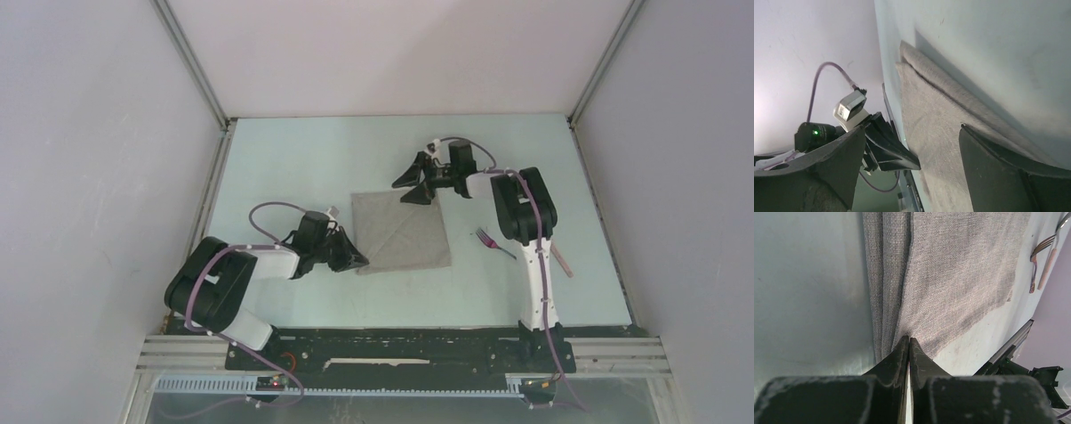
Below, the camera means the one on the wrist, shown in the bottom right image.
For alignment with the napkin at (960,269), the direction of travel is right.
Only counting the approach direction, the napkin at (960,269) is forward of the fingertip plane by 6.0 cm.
